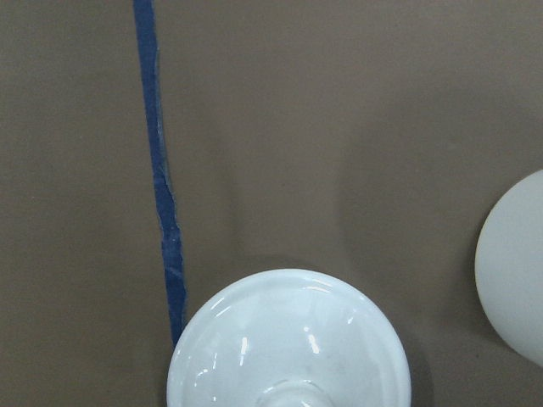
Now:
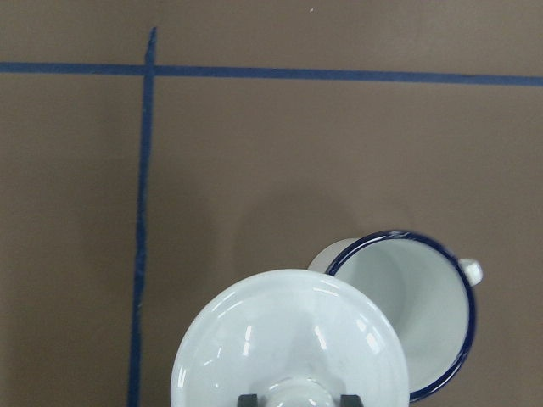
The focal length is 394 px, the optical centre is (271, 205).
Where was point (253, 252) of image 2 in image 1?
[375, 214]
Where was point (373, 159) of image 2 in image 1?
out of view
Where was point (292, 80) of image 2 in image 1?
out of view
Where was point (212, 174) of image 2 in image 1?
[281, 78]
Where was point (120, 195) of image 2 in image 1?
[117, 139]
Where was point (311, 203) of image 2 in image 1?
[473, 109]
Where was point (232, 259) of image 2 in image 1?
[338, 233]
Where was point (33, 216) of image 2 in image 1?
out of view
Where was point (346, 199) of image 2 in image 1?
[537, 95]
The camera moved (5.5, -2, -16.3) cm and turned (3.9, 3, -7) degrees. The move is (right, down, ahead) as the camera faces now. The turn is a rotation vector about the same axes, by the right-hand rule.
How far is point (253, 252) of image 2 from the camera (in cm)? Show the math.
Same point in image 1: (375, 214)
Lens distortion: small
With the camera's turn undone = (375, 214) rotated by (-3.9, -3, 7) degrees = (350, 252)
Parallax in x = 350 − 253 = 97 px
Pixels from centre = 350 − 271 = 79 px
Depth = (focal length × move right − pixels from centre × move ahead) ÷ parallax = (394 × 5.5 − 79 × (-16.3)) ÷ 97 = (2167 − (-1287.7)) ÷ 97 = 3454.7 ÷ 97 = 35.6 cm
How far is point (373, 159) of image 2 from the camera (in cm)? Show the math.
Same point in image 1: out of view, so can't triangulate
Estimated depth ≈ 36.8 cm
